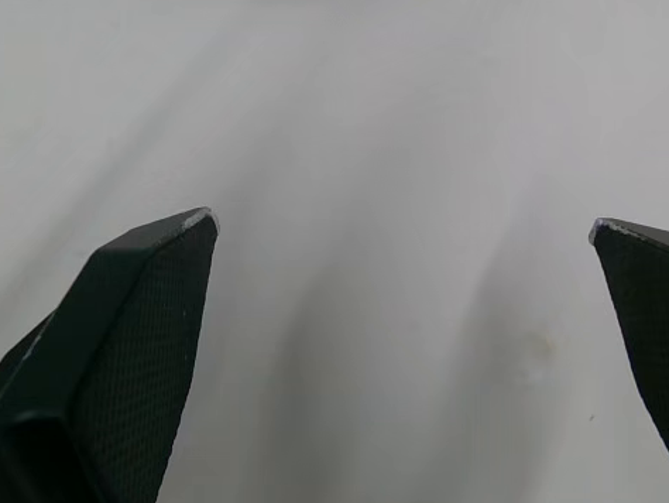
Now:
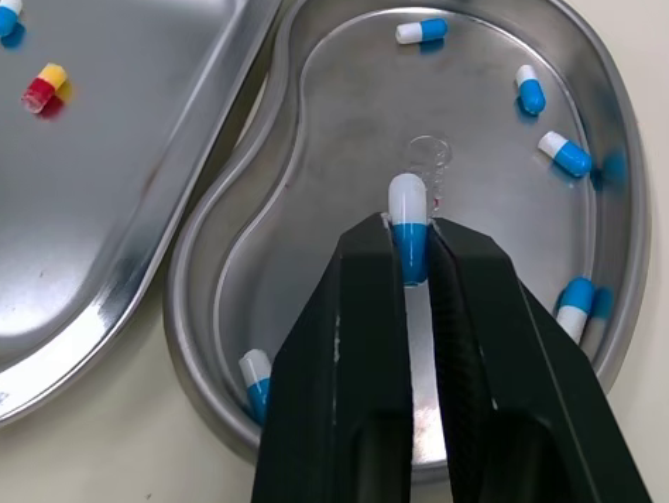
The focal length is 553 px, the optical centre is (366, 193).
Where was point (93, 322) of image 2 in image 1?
out of view
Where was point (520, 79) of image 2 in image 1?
out of view
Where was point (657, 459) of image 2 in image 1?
[384, 2]
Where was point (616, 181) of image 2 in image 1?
out of view
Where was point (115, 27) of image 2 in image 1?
out of view
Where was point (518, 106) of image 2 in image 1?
out of view
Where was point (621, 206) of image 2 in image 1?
out of view
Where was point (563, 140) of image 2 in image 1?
out of view
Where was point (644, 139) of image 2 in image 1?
out of view
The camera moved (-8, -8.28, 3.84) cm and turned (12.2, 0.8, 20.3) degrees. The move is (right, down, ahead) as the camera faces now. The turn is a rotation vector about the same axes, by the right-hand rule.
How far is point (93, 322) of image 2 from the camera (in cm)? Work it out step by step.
Match in image 1: out of view, so can't triangulate
Depth ≈ 12.7 cm
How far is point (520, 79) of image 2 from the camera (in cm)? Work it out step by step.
Match in image 1: out of view, so can't triangulate
Depth ≈ 19.5 cm
